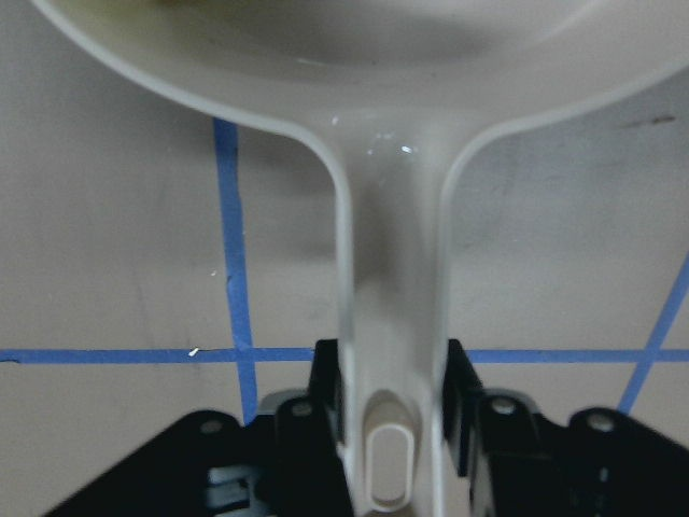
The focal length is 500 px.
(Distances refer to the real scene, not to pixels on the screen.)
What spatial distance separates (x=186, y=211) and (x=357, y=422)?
13.3 cm

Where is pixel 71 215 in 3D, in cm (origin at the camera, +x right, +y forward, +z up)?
(-12.8, 23.0, 1.9)

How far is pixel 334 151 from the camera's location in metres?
0.148

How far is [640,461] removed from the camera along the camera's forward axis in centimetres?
9.3

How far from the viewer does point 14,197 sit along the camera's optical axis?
0.224 meters

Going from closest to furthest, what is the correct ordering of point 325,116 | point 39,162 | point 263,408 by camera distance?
point 263,408, point 325,116, point 39,162

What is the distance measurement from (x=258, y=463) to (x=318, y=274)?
0.157 metres

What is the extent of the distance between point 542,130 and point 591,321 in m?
0.113

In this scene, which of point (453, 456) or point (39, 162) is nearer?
point (453, 456)

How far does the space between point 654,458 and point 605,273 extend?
184 millimetres

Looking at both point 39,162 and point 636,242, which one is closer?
point 39,162

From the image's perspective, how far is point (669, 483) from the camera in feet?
0.288

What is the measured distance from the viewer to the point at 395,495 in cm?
16.4

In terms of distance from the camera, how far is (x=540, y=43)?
6.86 inches

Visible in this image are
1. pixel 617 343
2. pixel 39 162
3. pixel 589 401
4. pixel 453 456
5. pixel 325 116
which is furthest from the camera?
pixel 589 401

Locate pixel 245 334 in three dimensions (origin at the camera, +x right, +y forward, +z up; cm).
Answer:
(-5.5, 26.4, -4.1)

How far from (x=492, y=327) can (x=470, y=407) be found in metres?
0.163

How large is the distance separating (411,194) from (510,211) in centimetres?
9.9

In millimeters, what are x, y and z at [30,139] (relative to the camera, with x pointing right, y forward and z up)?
(-137, 214, 51)

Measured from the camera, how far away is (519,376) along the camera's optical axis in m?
0.286

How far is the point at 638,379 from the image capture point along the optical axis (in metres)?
0.294

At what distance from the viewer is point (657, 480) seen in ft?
0.292

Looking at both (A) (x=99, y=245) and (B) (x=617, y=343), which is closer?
(A) (x=99, y=245)
